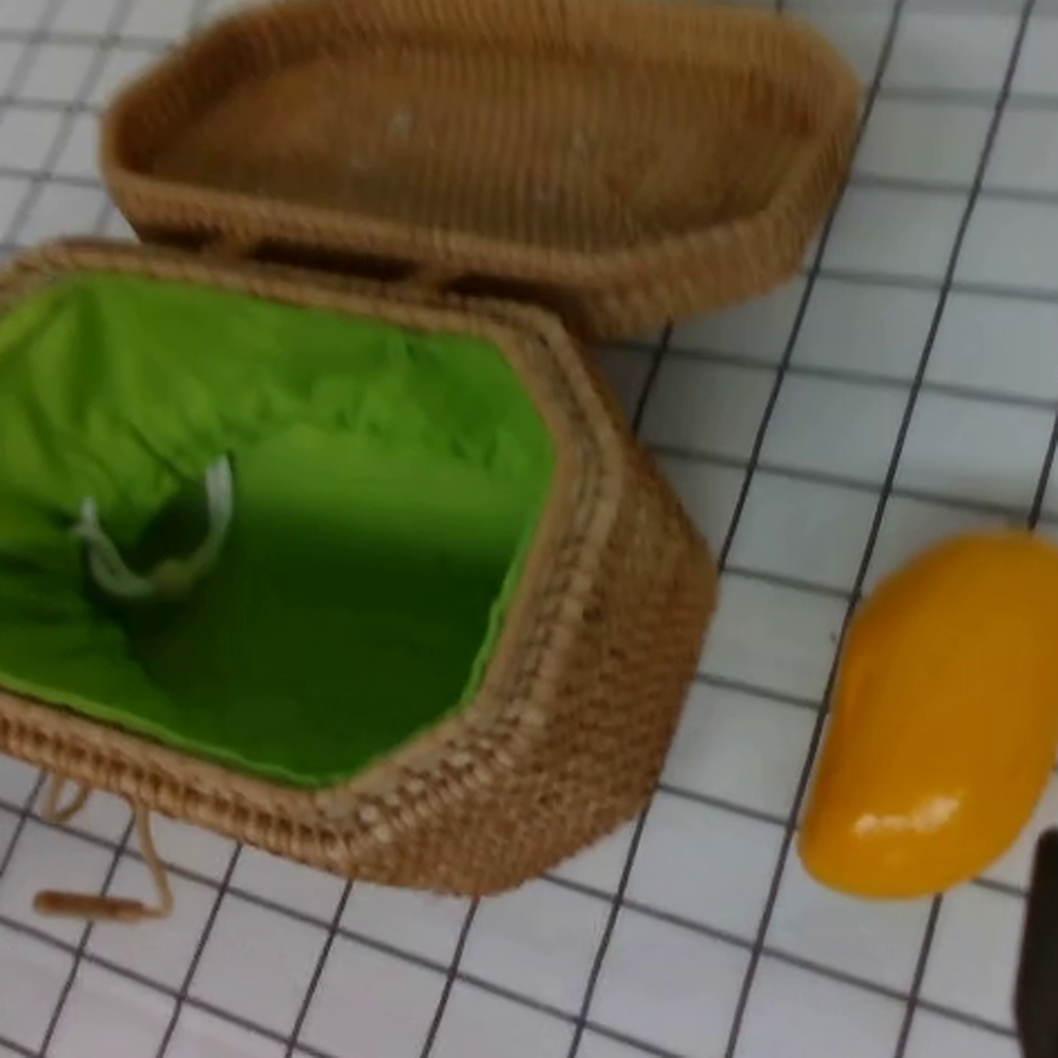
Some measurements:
Moving the glossy fruit at <960, 668> horizontally to reach the basket at <619, 166>: right or left?
left

Looking at the gripper camera image, is the glossy fruit at <960, 668> wider than 8cm? (Y/N)
N

Camera stays still; the white drawstring at <172, 579> moves. Right or left to be horizontally centred?
right

Which direction in the image, down or up, should the white drawstring at <172, 579> be moved toward the basket at <619, 166>?
up

If someone slid the glossy fruit at <960, 668> over to the basket at <619, 166>, would it travel up or down in the frame?
up

